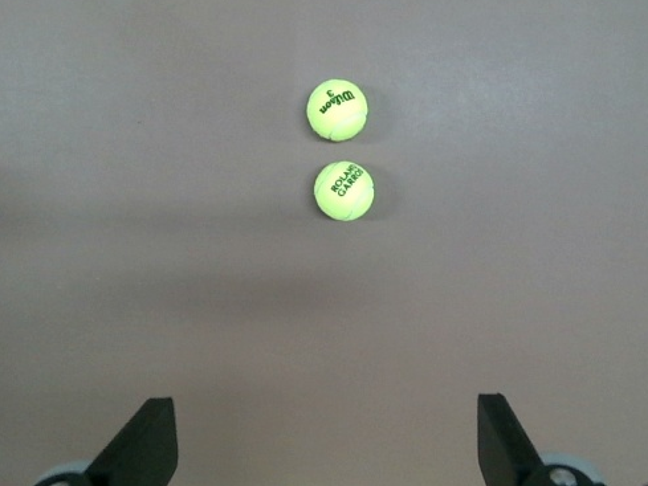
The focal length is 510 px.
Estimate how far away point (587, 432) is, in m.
0.672
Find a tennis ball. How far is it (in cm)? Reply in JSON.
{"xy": [345, 192], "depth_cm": 57.0}
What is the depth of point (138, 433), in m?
0.127
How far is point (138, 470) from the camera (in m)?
0.125
